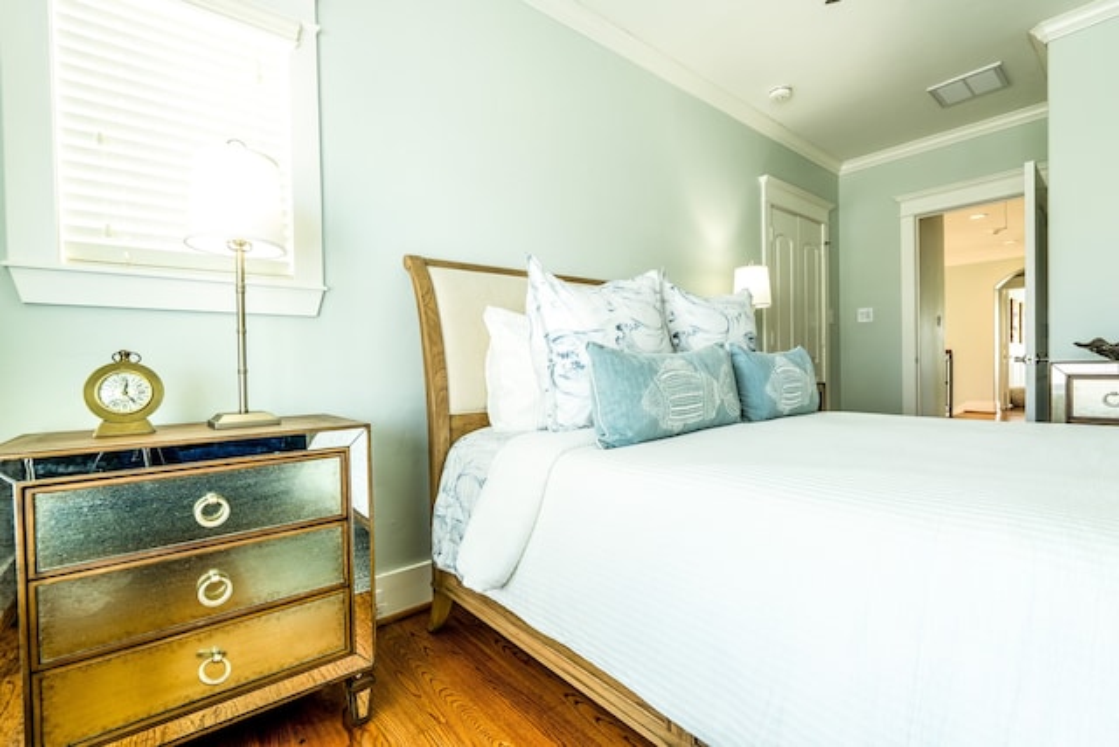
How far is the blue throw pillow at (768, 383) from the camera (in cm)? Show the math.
Edge pixels: (735, 382), (818, 382)
Physical size: about 29.3 cm
Size in the image = 818 - 735 = 83 px
Focal length: about 520 px
Distance = focal length * physical size / size in the image = 520 * 29.3 / 83 = 183.6 cm
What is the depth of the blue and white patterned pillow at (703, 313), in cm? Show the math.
Edge pixels: (664, 313), (755, 313)
Physical size: about 34.1 cm
Size in the image = 755 - 664 = 91 px
Distance = focal length * physical size / size in the image = 520 * 34.1 / 91 = 194.9 cm
